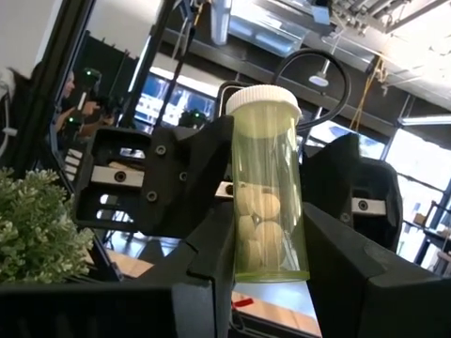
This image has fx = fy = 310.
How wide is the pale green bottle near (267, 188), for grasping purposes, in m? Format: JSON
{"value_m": 0.020}
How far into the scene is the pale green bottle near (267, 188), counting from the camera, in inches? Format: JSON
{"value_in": 3.6}
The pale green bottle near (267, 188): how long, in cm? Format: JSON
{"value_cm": 6.0}
